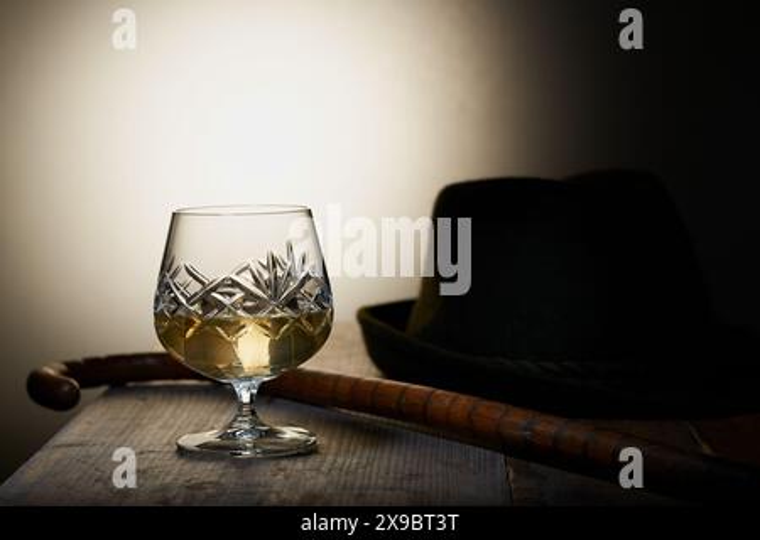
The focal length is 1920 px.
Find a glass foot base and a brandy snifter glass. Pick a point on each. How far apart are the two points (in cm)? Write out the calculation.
Glass foot base: at (250, 442), depth: about 95.4 cm
Brandy snifter glass: at (244, 311), depth: about 95.5 cm
Difference across the image: about 6.5 cm
Depth difference = 95.5 - 95.4 = 0.1 cm
Distance = sqrt(difference across the image^2 + depth difference^2) = sqrt(6.5^2 + 0.1^2) = 6.5 cm
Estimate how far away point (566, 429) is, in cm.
91.1
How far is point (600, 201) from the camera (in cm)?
114.8
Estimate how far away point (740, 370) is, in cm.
111.3
